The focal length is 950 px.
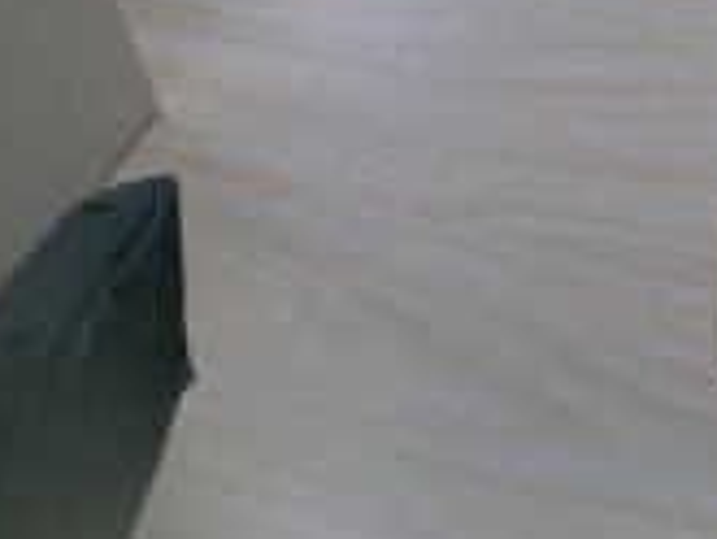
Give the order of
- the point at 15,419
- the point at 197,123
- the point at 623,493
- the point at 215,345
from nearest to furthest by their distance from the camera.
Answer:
1. the point at 15,419
2. the point at 623,493
3. the point at 215,345
4. the point at 197,123

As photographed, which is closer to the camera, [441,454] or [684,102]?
[441,454]

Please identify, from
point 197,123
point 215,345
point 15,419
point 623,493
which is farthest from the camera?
point 197,123

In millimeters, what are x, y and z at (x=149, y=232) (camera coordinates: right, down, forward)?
(-20, -4, 90)

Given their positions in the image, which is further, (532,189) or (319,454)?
(532,189)

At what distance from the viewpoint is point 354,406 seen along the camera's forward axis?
0.773ft

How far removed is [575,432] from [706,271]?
0.188ft

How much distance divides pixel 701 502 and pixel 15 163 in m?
0.192

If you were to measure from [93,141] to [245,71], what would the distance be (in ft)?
0.204

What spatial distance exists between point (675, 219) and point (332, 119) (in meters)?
0.110

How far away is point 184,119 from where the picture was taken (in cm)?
30.9

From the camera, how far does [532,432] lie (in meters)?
0.224

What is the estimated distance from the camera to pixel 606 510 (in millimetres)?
211

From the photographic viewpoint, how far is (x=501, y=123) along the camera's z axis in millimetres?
286

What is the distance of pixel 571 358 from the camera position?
0.234 meters

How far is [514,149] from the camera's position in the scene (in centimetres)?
27.8

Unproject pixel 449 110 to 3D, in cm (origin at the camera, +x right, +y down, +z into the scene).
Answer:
(2.9, -5.0, 29.3)

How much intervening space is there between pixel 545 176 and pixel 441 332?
60 mm

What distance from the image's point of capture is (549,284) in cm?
24.8

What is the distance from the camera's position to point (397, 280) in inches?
10.10

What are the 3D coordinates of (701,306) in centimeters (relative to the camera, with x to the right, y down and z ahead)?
(8.6, 0.9, 23.7)

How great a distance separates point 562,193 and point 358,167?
6.1 cm

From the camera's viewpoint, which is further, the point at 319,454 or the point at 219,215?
the point at 219,215
